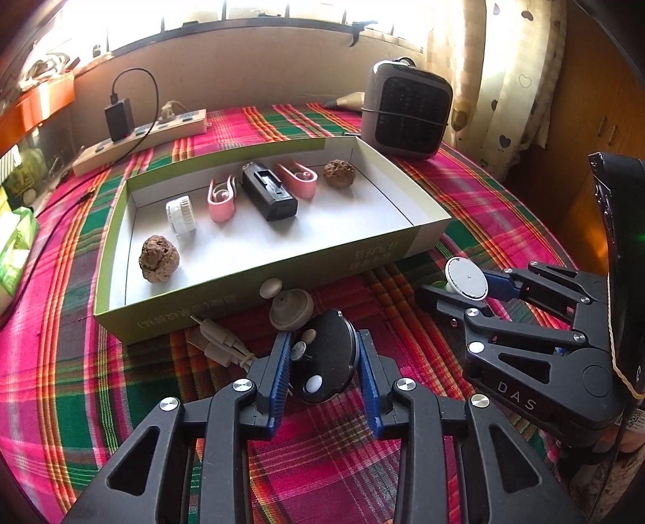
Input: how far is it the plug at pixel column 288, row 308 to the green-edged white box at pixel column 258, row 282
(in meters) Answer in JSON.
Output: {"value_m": 0.020}
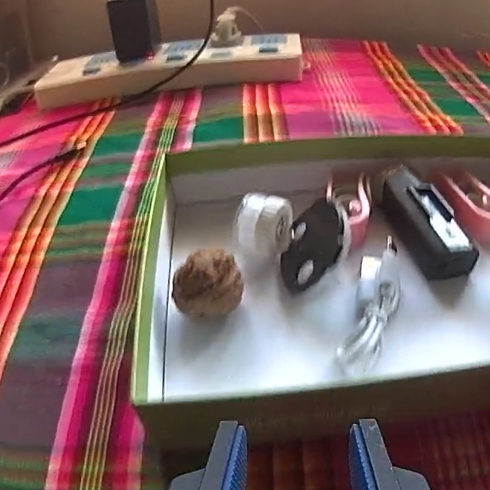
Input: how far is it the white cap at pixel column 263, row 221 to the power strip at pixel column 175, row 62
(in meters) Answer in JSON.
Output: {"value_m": 0.253}
